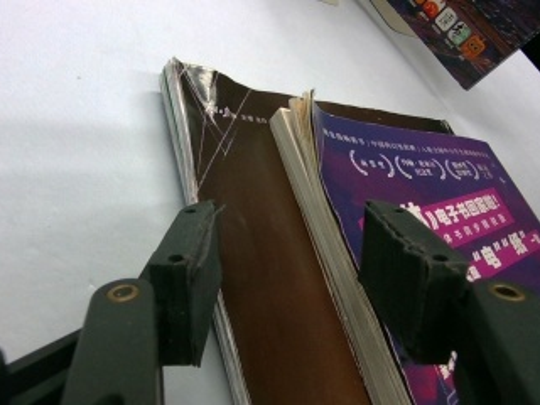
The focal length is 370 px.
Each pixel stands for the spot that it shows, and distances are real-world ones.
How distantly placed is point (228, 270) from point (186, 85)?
73 mm

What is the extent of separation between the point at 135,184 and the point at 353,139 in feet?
0.328

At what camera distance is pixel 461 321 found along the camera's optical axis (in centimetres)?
6.9

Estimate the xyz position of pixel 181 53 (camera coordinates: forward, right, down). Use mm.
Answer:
(174, -42, -71)

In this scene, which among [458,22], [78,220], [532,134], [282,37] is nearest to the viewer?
[78,220]

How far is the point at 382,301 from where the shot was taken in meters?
0.089

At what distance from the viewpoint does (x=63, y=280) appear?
0.100 meters

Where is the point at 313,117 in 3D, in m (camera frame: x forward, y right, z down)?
(0.154, 0.018, -0.036)

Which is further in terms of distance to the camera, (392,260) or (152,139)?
(152,139)

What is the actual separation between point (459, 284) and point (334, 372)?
0.064 meters

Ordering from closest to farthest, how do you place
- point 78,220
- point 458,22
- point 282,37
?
point 78,220 → point 282,37 → point 458,22

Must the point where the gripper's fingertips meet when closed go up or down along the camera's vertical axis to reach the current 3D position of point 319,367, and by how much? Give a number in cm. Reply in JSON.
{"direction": "down", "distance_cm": 4.5}

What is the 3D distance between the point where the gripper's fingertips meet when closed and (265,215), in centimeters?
2.6

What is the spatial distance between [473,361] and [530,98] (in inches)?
18.61

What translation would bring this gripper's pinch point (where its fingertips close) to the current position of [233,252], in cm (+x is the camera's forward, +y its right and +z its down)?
(0.9, -1.9, 0.9)

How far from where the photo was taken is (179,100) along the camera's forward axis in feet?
0.440

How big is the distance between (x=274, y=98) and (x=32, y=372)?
14.8cm

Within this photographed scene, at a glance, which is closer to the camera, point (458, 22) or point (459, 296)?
point (459, 296)

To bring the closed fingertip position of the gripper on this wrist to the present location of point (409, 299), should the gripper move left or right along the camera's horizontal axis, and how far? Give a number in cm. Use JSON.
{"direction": "right", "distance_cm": 2.2}

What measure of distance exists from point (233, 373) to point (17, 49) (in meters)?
0.136

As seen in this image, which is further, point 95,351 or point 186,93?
point 186,93

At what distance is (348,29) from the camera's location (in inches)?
11.06

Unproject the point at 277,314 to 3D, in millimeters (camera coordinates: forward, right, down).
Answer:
(119, 2, 36)

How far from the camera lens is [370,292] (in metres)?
0.096

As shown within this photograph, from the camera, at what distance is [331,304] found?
0.132 metres

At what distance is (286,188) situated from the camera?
150 mm

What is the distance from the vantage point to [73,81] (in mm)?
136
